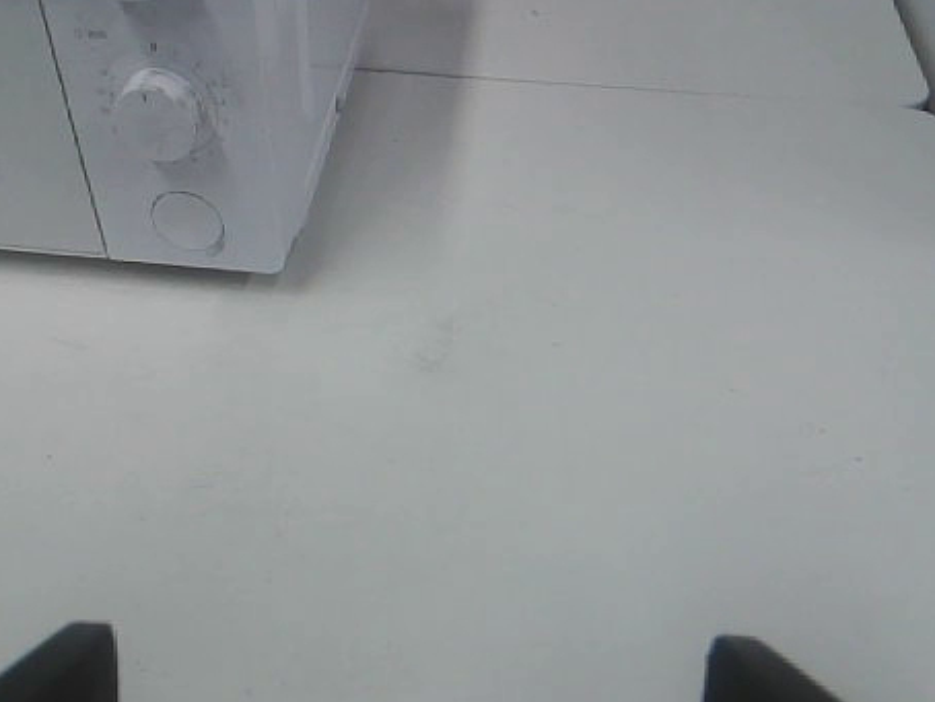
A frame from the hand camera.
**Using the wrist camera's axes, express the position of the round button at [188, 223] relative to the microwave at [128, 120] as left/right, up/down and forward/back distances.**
Right 1 inch, down 1 inch, forward 2 inches.

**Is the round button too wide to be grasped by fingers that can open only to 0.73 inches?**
Yep.

